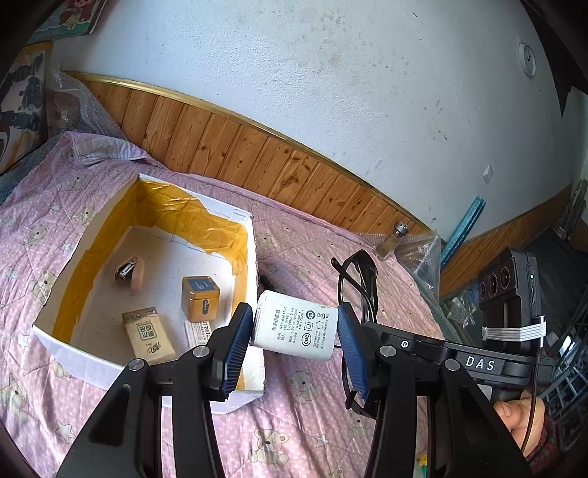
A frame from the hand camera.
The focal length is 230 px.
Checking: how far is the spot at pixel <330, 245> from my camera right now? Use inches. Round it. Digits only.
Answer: 30
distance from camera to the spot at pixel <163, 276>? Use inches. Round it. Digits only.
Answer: 13
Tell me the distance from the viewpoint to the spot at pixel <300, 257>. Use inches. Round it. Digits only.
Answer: 24
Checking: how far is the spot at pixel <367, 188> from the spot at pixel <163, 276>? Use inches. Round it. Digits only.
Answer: 29
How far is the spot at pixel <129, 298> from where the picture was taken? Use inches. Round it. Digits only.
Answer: 11
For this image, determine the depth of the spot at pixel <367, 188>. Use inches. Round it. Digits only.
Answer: 32
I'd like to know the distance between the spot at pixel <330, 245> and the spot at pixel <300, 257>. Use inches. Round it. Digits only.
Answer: 8
